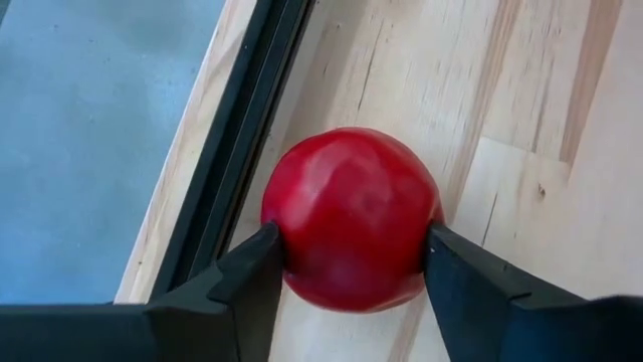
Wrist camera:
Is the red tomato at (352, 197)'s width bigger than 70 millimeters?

Nope

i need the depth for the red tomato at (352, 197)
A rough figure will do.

About 0.10 meters

